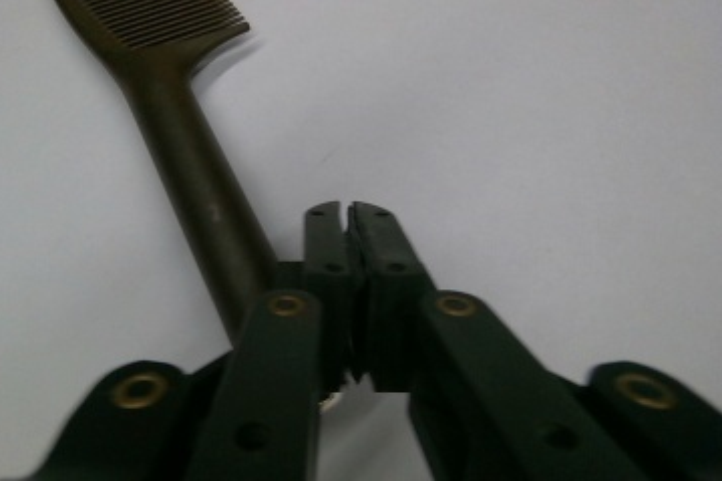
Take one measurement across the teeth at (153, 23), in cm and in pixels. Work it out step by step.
Physical size ≈ 4.4 cm
Edges: (101, 23), (240, 23)
Size in pixels = 240 - 101 = 139 px
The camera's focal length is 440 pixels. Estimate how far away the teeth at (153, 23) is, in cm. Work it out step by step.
Distance from the camera = focal length × physical size / size in pixels = 440 × 4.4 / 139 = 13.9 cm
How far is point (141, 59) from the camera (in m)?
0.13
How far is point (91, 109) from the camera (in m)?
0.14
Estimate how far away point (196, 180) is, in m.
0.12
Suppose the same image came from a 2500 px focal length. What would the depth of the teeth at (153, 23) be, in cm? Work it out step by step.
Distance from the camera = focal length × physical size / size in pixels = 2500 × 4.4 / 139 = 79.1 cm
